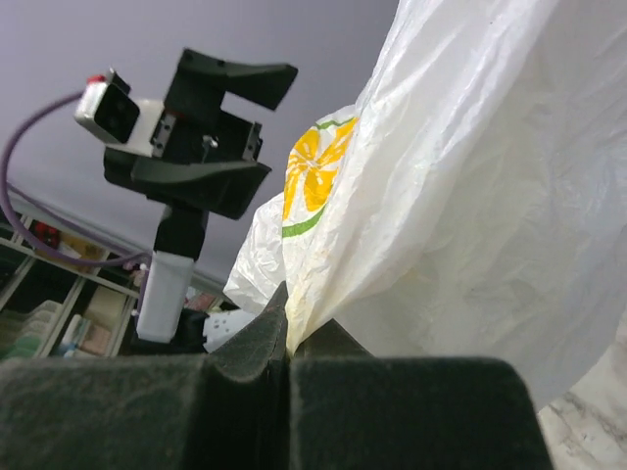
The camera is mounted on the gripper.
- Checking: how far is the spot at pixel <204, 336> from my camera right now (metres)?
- 0.609 metres
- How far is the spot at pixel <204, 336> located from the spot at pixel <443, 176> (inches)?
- 22.8 inches
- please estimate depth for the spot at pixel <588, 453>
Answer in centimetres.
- 36.9 centimetres
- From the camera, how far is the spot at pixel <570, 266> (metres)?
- 0.133 metres
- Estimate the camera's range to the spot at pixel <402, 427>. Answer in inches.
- 1.2 inches
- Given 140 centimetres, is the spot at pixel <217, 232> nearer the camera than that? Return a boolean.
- True
